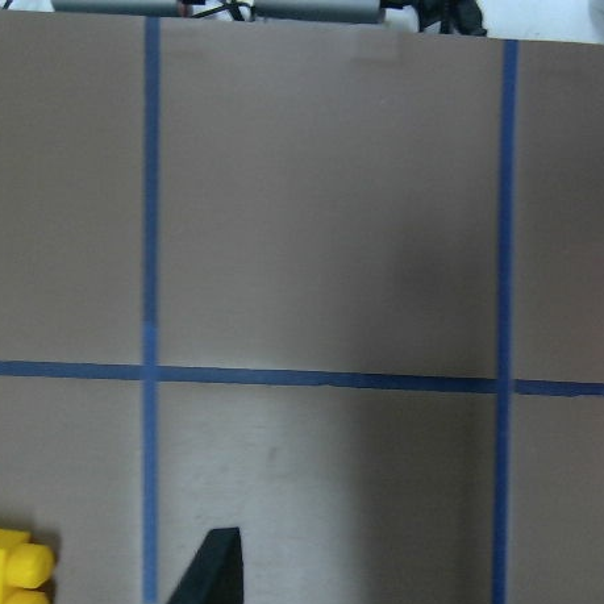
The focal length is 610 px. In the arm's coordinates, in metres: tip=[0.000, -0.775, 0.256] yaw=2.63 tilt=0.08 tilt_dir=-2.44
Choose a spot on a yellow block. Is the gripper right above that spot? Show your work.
Yellow block: at (3, 566)
Spot straight below the gripper: (393, 390)
Gap right in the picture ≈ -0.248 m
Gap up in the picture ≈ -0.105 m
Picture right, in the arm's axes = (cos(yaw), sin(yaw)) = (cos(2.63), sin(2.63)) = (-0.872, 0.490)
Picture up, in the arm's axes = (-sin(yaw), cos(yaw)) = (-0.490, -0.872)
Move = gap right · picture right + gap up · picture up = -0.248 · (-0.872, 0.490) + (-0.105) · (-0.490, -0.872) = (0.268, -0.030) m
Target = tip + move = (0.000, -0.775) + (0.268, -0.030) = (0.268, -0.805) m
Length of the move = √(0.268² + (-0.030)²) = 0.270 m
Lined up (within 0.02 m)? 0.270 ≥ 0.02, so no
